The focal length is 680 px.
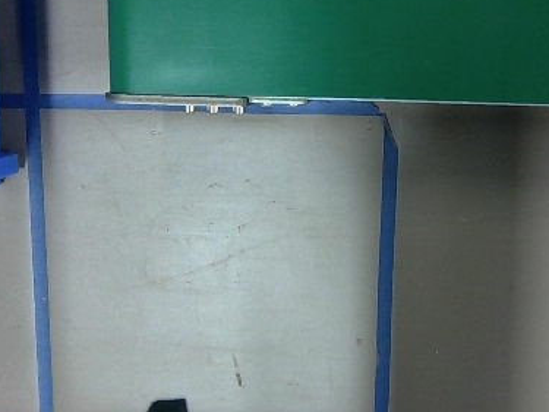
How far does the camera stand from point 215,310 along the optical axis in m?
0.489

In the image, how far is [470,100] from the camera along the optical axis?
1.198ft

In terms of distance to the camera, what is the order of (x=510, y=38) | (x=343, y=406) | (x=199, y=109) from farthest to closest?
1. (x=343, y=406)
2. (x=199, y=109)
3. (x=510, y=38)

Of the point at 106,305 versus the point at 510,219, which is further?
the point at 106,305

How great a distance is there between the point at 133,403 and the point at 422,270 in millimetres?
229

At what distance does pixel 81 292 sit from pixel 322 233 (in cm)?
17.5

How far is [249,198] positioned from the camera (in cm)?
46.9

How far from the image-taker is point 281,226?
47.0cm

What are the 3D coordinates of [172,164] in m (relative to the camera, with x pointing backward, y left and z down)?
(-0.470, 0.069, -0.028)

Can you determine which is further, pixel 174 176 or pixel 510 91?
pixel 174 176

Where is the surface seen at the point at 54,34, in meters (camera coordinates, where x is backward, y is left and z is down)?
(-0.460, 0.144, -0.113)

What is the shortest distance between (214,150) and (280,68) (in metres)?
0.106

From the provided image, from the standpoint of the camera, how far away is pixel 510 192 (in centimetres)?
44.6

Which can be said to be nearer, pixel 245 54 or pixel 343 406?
pixel 245 54

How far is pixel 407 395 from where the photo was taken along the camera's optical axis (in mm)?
485

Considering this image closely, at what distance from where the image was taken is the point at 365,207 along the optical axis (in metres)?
0.460

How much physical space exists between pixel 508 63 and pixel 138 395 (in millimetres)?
345

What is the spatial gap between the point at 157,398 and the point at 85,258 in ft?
0.371

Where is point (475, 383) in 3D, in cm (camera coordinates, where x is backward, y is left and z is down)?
(-47.8, -14.2, 12.6)

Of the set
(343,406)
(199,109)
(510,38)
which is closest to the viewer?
(510,38)

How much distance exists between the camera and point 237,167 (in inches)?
18.31

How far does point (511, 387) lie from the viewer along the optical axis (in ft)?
1.559

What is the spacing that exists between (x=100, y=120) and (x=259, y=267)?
0.146m
